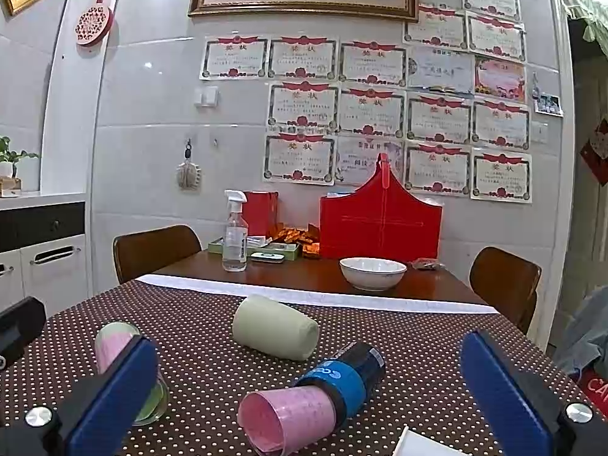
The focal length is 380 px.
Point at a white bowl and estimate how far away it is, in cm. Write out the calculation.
Position in the image: (372, 273)
Opposite edges: (342, 272), (402, 277)
Span in the image = sqrt((402 - 342)**2 + (277 - 272)**2) = 60 px
Actual span ~ 14.9 cm
Distance from the camera = focal length * actual span / span in the image = 380 * 14.9 / 60 = 94.4 cm
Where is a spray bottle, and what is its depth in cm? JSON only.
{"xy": [235, 233], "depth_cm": 101.8}
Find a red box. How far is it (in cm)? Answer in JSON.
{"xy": [382, 224], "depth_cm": 125.8}
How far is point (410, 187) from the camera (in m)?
1.440
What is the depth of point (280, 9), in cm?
139.0
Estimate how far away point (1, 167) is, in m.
1.076
